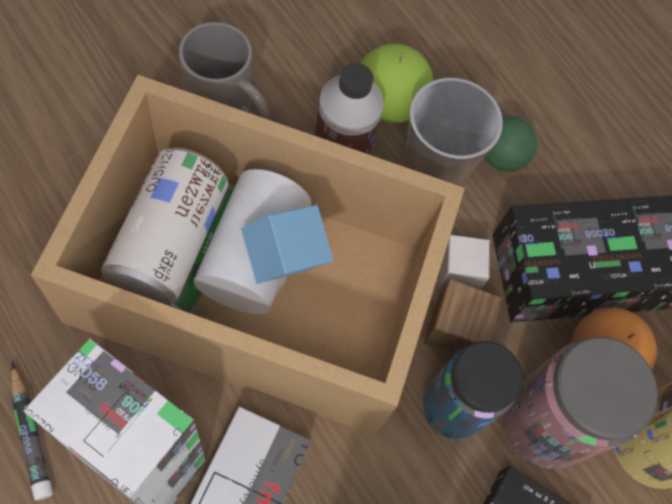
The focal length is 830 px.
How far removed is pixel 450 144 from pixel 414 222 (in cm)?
12.2

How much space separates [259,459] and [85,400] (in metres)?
0.186

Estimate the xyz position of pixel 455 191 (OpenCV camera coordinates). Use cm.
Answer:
(10.2, -5.1, 70.7)

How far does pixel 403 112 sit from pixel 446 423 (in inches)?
12.17

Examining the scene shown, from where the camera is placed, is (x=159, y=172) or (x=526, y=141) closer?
(x=159, y=172)

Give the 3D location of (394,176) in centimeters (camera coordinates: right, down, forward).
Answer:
(5.0, -6.4, 70.7)

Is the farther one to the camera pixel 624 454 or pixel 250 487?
pixel 624 454

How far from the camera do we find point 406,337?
25.67 inches

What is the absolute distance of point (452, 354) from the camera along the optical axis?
77.4 centimetres

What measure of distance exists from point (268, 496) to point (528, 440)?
0.737ft

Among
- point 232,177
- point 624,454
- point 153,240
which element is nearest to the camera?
point 153,240

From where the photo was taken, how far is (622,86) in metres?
0.917

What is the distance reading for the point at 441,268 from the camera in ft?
2.633

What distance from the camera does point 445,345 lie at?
0.760 metres

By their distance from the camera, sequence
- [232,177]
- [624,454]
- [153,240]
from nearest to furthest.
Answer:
[153,240]
[624,454]
[232,177]

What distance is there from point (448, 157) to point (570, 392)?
233 mm

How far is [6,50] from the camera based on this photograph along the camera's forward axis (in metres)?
0.856

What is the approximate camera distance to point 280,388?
70.1cm

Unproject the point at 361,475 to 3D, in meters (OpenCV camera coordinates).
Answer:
(0.022, 0.196, 0.725)

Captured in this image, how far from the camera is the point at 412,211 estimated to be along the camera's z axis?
0.747 m

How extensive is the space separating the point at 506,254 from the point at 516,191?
91 millimetres

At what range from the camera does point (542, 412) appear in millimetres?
657
